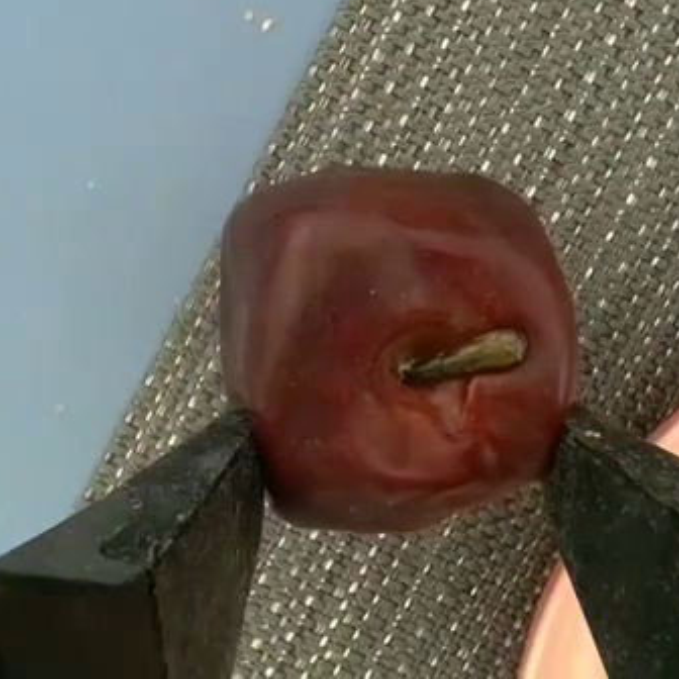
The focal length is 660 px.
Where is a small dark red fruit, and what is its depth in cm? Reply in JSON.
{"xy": [399, 346], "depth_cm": 8.8}
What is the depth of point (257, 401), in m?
0.09
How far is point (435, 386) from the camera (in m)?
0.09
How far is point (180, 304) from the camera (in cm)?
14.2
